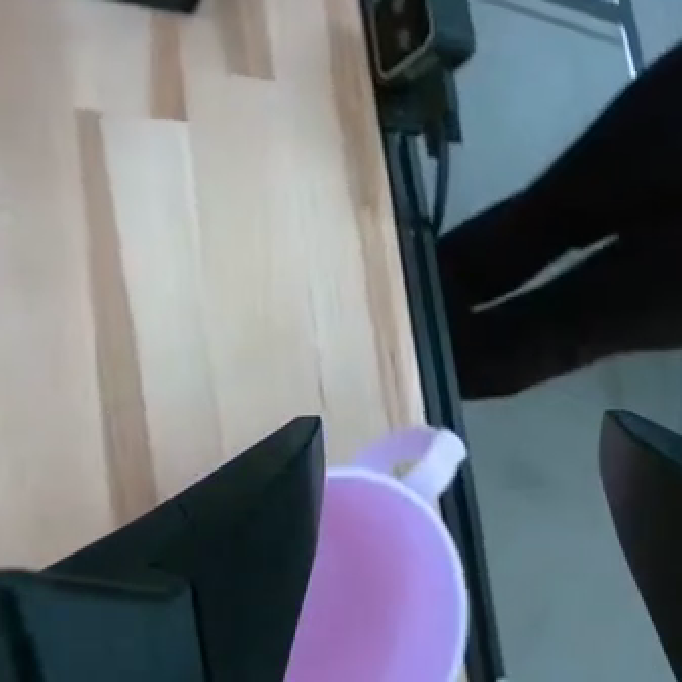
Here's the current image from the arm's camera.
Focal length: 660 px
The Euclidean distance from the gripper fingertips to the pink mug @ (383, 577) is 13.5 cm.
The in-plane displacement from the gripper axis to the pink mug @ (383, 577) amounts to 1.6 cm to the left and 10.3 cm down.
